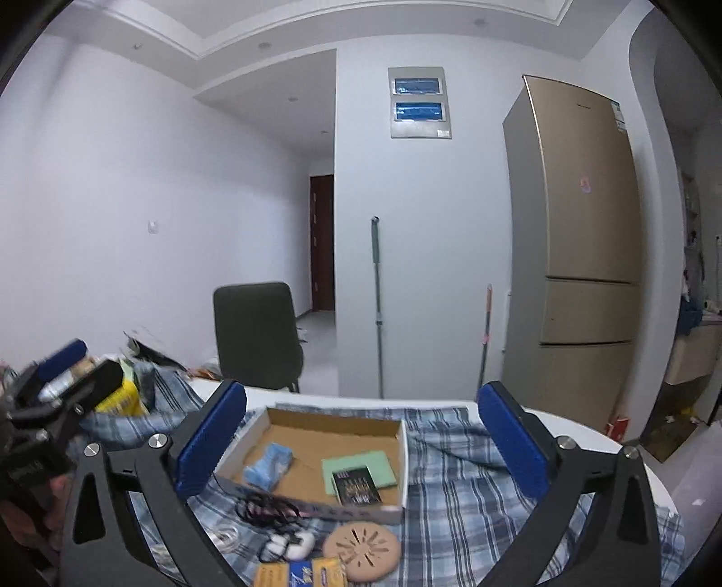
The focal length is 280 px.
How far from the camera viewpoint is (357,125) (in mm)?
1336

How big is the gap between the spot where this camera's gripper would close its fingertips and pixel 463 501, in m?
0.295

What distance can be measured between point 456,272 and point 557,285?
0.604m

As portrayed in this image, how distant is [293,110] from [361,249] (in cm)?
195.3

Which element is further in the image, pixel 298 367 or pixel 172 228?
pixel 172 228

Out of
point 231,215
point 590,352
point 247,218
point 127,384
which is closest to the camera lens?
point 127,384

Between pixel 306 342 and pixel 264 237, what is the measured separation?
1.337 metres

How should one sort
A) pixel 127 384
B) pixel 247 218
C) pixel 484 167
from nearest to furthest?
pixel 127 384 → pixel 484 167 → pixel 247 218

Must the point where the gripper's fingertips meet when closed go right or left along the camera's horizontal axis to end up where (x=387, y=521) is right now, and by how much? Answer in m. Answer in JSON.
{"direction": "right", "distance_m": 0.031}

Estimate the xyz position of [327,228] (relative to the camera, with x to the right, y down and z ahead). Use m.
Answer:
(-0.494, -1.146, 4.212)

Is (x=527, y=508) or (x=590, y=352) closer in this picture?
(x=527, y=508)

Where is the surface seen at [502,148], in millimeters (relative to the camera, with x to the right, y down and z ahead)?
(768, -826, 1184)

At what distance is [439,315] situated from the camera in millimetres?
1438

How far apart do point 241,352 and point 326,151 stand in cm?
349.2

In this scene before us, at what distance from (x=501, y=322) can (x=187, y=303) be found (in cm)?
221.7

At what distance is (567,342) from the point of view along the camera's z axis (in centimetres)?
84.3

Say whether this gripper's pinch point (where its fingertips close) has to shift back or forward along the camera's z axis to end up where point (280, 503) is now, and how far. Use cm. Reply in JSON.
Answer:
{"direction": "forward", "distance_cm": 12.2}

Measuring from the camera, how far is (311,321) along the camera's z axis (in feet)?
13.337

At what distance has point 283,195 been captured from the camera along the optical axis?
3.393m

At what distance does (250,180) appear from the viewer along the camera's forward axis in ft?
8.638

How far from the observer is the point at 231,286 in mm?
1070

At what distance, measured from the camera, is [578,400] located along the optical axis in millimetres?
857

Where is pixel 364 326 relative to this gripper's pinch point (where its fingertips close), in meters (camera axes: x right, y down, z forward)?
(0.026, 0.099, 1.407)

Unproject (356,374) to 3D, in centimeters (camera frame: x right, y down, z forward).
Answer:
(-1.9, 42.6, 160.0)

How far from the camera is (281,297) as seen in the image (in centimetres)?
114.3

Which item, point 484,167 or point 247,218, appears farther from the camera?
point 247,218

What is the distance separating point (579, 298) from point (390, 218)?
0.995 metres
